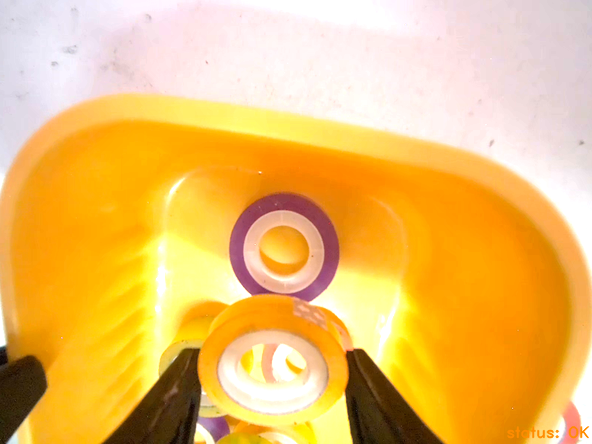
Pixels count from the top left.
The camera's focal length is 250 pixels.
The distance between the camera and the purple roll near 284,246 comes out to 13.3 centimetres.
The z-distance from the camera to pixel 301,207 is 12.7 centimetres.
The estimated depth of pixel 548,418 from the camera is 9.1 centimetres.
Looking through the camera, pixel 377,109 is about 11.6 centimetres away.
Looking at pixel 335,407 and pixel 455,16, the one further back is pixel 335,407.
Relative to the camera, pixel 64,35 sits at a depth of 11.2 centimetres.
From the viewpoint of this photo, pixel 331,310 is 14.0 centimetres away.
